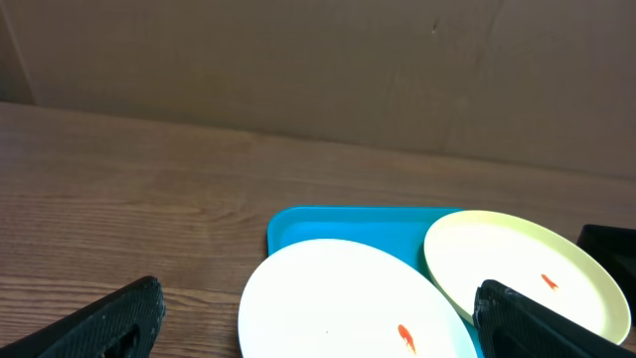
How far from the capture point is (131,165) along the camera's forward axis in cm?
44.4

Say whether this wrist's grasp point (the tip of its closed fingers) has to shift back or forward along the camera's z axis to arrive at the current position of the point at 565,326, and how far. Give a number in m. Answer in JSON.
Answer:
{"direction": "back", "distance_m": 0.029}

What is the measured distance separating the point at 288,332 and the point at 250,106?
43.5 cm

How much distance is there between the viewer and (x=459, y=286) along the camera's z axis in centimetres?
31.6

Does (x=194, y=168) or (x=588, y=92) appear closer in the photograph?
(x=194, y=168)

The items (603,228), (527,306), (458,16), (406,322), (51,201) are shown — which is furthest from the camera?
(458,16)

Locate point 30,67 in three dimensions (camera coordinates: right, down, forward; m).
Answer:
(-0.499, -0.195, 0.553)

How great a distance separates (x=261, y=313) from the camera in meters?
0.24

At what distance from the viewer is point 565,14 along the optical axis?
20.40 inches

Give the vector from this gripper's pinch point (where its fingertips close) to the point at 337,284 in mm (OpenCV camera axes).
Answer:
(18, 62, 198)

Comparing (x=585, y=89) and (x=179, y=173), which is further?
(x=585, y=89)

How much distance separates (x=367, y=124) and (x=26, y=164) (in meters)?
0.51

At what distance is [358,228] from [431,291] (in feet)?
0.41

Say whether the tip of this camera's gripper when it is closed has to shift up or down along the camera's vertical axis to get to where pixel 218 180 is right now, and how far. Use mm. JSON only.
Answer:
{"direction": "up", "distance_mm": 33}

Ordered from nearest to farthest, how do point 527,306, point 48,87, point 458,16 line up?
point 527,306 → point 458,16 → point 48,87

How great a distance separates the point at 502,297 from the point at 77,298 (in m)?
0.31

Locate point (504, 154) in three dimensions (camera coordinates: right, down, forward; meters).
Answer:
(0.380, -0.051, 0.656)

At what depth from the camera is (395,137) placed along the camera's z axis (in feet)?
2.05

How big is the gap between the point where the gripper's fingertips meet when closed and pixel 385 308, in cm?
21.2

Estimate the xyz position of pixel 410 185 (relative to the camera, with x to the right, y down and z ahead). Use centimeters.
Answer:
(14.7, 0.9, 51.5)

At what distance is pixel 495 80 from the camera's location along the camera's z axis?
57.2 centimetres

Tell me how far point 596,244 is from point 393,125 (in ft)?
1.15

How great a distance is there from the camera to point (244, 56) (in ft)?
1.78

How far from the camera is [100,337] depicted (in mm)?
69

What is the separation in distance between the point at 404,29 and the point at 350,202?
0.30 metres

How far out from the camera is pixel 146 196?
38.9 cm

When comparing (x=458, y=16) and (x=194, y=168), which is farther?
(x=458, y=16)
